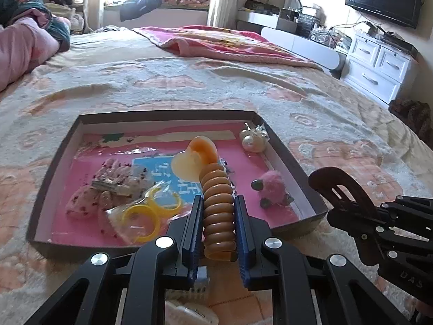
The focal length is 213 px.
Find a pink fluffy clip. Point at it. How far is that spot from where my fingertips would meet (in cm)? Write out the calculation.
Where the fingertips would meet: at (217, 207), depth ≈ 13.1 cm
Pink fluffy clip: at (270, 187), depth ≈ 22.9 cm
Ahead = object depth - fingertip depth = 22.9 - 13.1 = 9.8 cm
Right of the fingertips ≈ 5.9 cm
Down from the fingertips ≈ 0.5 cm
Straight-line distance = sqrt(ahead^2 + right^2 + down^2) = sqrt(9.8^2 + 5.9^2 + 0.5^2) = 11.4 cm
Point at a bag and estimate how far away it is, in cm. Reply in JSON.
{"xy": [145, 211], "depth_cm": 18.9}
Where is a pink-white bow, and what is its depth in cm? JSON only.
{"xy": [105, 191], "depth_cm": 19.5}
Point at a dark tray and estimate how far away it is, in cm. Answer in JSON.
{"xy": [46, 181], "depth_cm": 17.5}
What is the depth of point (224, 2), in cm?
229.2
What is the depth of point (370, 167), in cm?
34.4
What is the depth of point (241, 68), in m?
0.639
